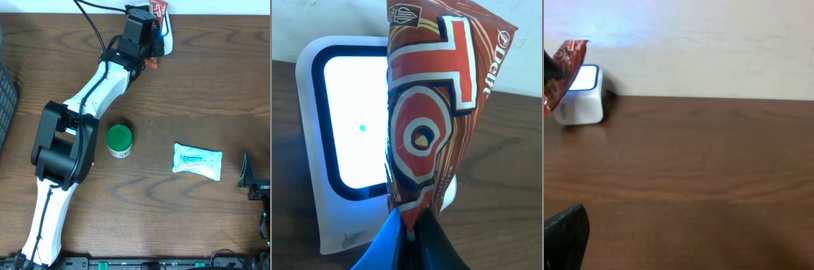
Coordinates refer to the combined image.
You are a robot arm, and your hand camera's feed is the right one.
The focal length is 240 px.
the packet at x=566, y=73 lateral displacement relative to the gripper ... 0.24 metres left
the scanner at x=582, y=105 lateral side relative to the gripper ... left
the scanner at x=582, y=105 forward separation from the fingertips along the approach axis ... 0.36 metres
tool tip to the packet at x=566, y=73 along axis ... 0.34 metres
